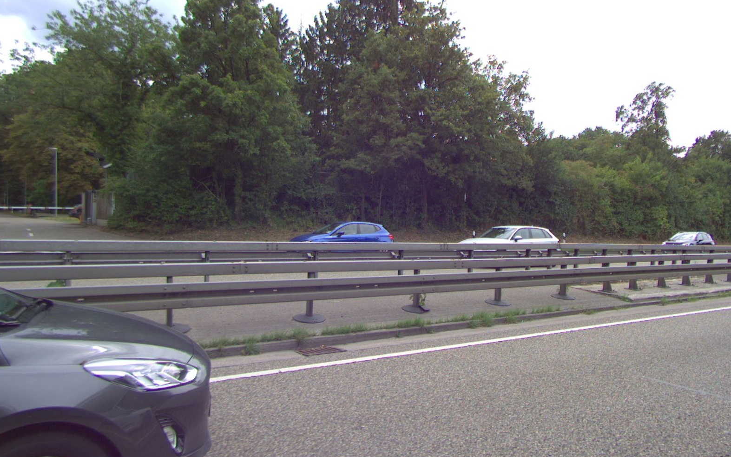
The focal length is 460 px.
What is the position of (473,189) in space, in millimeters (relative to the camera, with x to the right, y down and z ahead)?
(7571, -2599, 31871)

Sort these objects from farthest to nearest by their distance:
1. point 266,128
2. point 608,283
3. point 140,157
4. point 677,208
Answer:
point 677,208 → point 140,157 → point 266,128 → point 608,283

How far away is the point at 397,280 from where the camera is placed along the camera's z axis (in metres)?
7.46

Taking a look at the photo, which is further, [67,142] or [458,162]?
[67,142]

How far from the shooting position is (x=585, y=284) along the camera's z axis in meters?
11.2

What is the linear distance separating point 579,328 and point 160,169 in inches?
811

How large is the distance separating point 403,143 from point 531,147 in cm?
1001

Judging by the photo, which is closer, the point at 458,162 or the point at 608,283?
the point at 608,283

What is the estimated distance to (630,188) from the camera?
1647 inches

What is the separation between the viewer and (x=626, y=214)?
41438 millimetres

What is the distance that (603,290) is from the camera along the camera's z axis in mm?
10495

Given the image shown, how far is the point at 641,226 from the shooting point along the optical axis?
43.0 meters

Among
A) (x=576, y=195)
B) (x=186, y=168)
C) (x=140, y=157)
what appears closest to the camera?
(x=140, y=157)

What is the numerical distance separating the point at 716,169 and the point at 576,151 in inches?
745

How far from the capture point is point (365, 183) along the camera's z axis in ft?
90.7

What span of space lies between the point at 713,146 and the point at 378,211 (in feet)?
226

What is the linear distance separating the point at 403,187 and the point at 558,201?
14141mm

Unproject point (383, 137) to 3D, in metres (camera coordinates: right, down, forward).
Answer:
(1.02, -5.03, 26.29)

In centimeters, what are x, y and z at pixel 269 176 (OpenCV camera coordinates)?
(-503, -262, 2411)

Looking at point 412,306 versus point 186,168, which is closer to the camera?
point 412,306

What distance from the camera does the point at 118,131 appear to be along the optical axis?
26787 millimetres

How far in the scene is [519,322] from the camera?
7239 millimetres

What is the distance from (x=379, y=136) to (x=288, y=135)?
16.6ft
